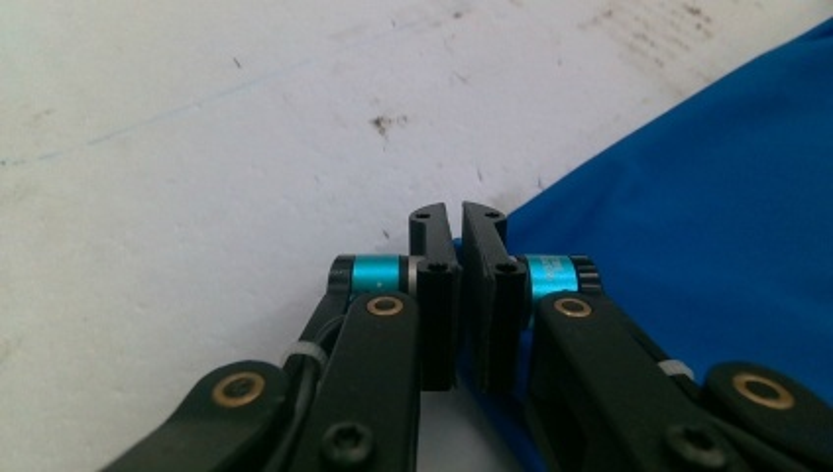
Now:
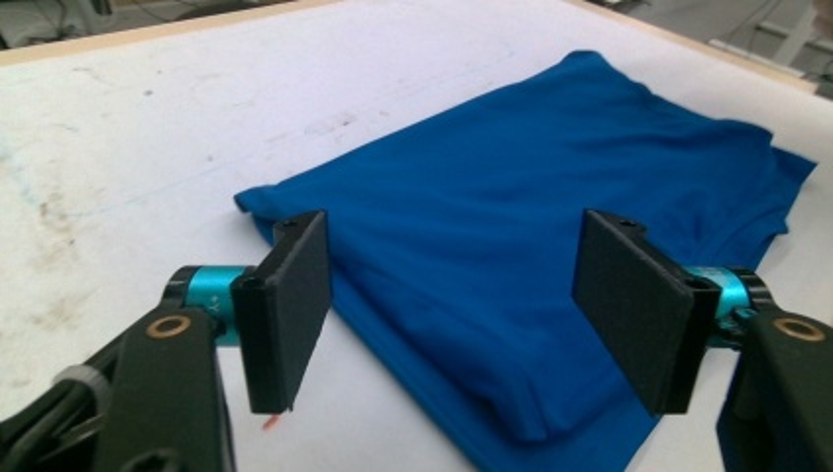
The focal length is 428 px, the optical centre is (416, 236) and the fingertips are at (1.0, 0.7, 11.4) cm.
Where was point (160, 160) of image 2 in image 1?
[151, 61]
